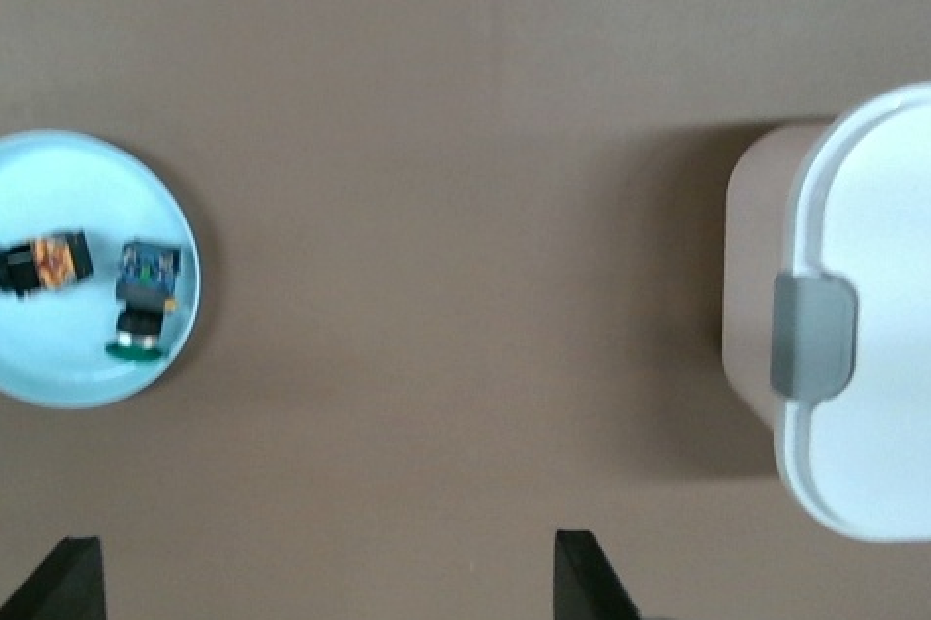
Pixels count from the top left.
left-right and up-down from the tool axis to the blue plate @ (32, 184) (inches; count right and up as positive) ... (-9, 3)
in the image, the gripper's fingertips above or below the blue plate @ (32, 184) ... below
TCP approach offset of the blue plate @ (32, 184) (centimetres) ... 35
